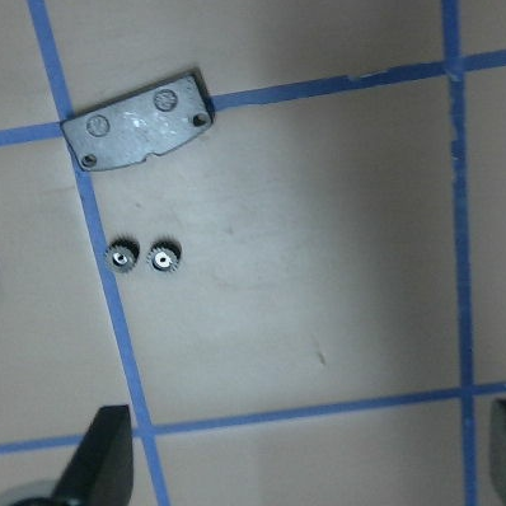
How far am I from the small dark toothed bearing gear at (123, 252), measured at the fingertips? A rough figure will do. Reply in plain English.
About 252 millimeters from the small dark toothed bearing gear at (123, 252).

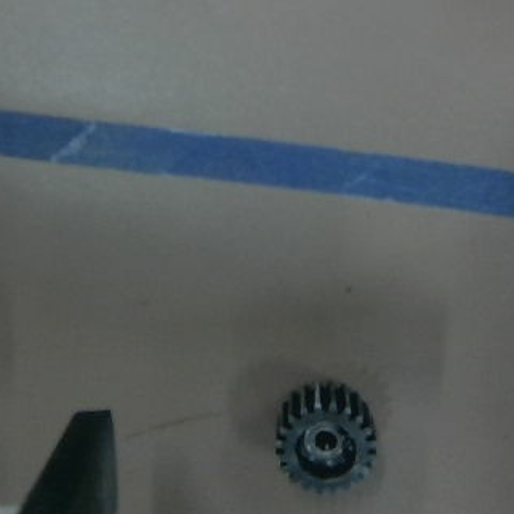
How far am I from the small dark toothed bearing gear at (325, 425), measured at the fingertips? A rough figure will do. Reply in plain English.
About 3 millimeters from the small dark toothed bearing gear at (325, 425).

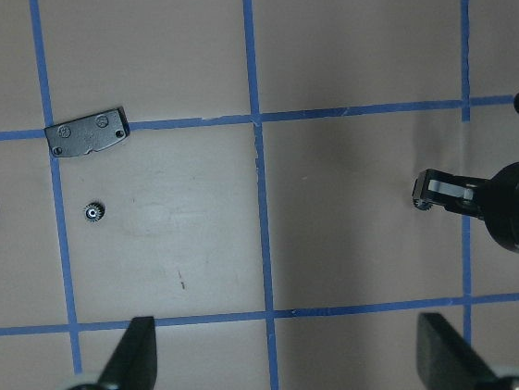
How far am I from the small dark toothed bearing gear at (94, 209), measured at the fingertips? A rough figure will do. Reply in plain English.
About 393 millimeters from the small dark toothed bearing gear at (94, 209).

